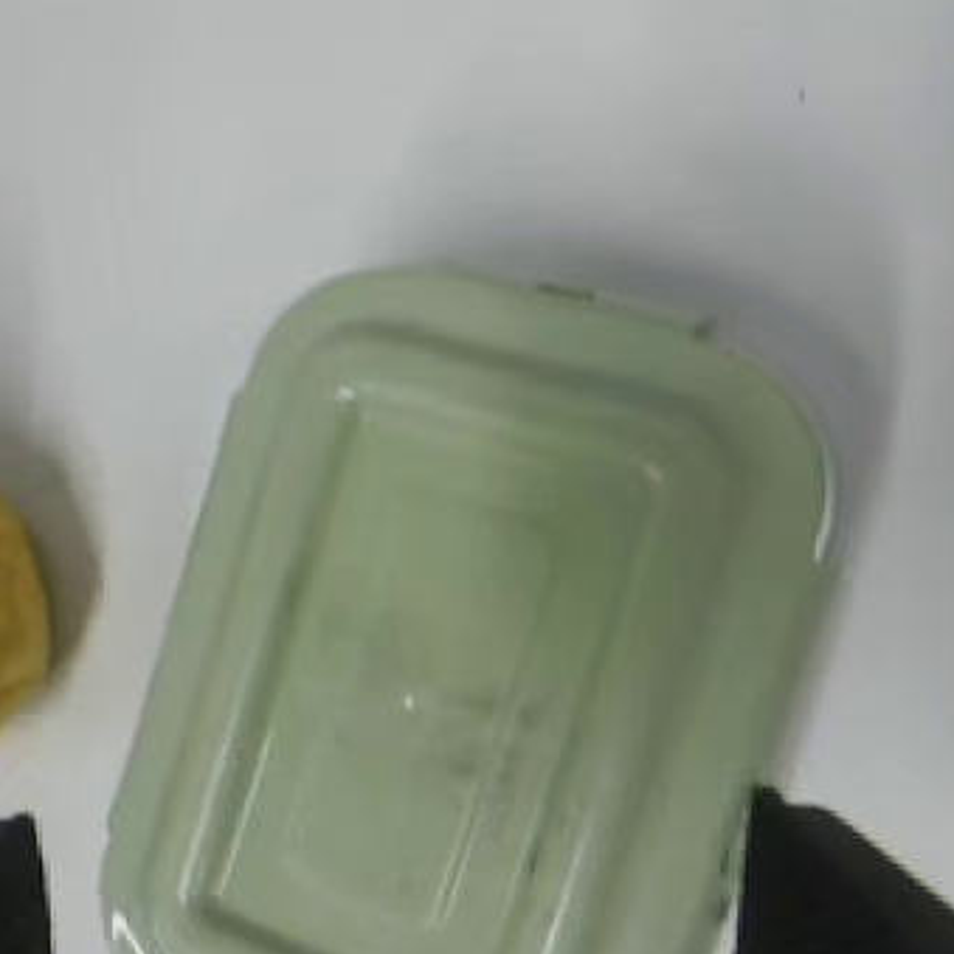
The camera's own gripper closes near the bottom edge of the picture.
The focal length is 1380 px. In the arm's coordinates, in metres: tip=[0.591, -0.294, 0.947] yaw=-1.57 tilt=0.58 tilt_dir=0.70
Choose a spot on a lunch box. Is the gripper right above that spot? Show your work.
Lunch box: at (460, 699)
Going straight down, the gripper lands at: (624, 790)
Error right in the picture ~ -0.026 m
Error up in the picture ~ 0.014 m
Picture right, in the arm's axes = (cos(yaw), sin(yaw)) = (cos(-1.57), sin(-1.57)) = (0.001, -1.000)
Picture up, in the arm's axes = (-sin(yaw), cos(yaw)) = (1.000, 0.001)
Move = error right * picture right + error up * picture up = -0.026 * (0.001, -1.000) + 0.014 * (1.000, 0.001) = (0.014, 0.026) m
Target = tip + move = (0.591, -0.294) + (0.014, 0.026) = (0.605, -0.268) m
Length of the move = sqrt(0.014**2 + 0.026**2) = 0.030 m
Lined up (within 0.02 m)? 0.030 >= 0.02, so no
